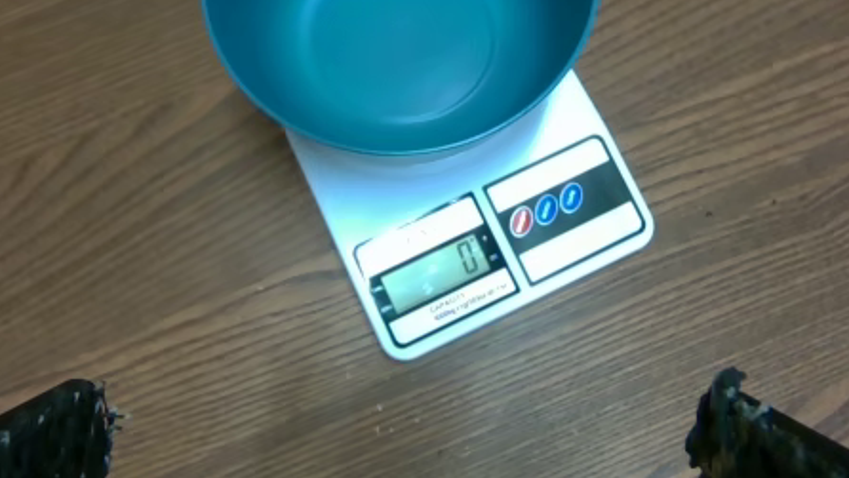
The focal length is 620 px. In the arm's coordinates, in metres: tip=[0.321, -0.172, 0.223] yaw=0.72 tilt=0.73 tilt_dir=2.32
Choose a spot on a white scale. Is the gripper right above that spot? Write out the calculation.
White scale: at (473, 227)
Spot straight below the gripper: (417, 384)
Gap right in the picture ≈ 0.028 m
Gap up in the picture ≈ 0.077 m
Picture right, in the arm's axes = (cos(yaw), sin(yaw)) = (cos(0.72), sin(0.72)) = (0.752, 0.659)
Picture up, in the arm's axes = (-sin(yaw), cos(yaw)) = (-0.659, 0.752)
Move = gap right · picture right + gap up · picture up = 0.028 · (0.752, 0.659) + 0.077 · (-0.659, 0.752) = (-0.030, 0.076) m
New position = tip + move = (0.321, -0.172) + (-0.030, 0.076) = (0.291, -0.096) m
Length of the move = √((-0.030)² + 0.076²) = 0.082 m
Lined up (within 0.02 m)? 0.082 ≥ 0.02, so no
